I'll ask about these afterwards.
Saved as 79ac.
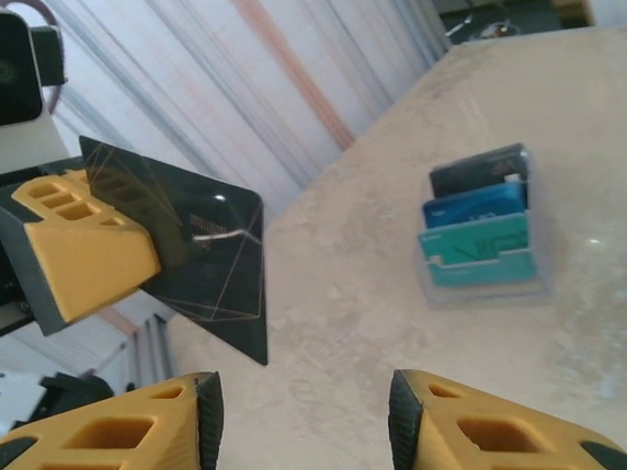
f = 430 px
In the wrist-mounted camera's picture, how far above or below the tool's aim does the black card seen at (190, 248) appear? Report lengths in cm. 1.1 up
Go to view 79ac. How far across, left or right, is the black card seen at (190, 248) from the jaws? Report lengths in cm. 3.5 left
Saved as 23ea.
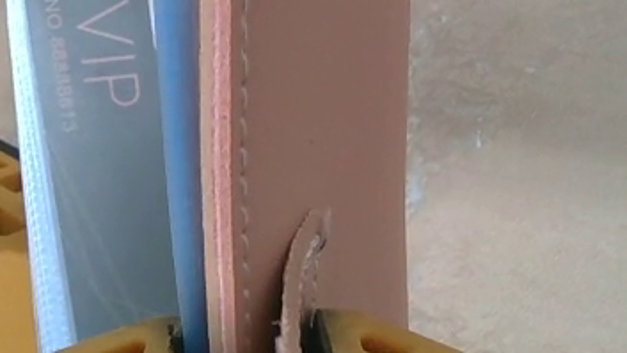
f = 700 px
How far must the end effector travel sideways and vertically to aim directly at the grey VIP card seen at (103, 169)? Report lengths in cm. 2.3 left; 1.4 up
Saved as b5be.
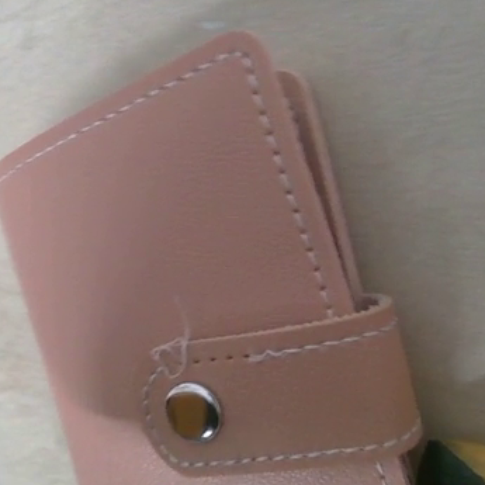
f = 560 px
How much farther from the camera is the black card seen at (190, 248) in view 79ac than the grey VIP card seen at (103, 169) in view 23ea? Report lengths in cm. 2.2
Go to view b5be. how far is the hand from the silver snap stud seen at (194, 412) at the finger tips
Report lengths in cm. 1.6
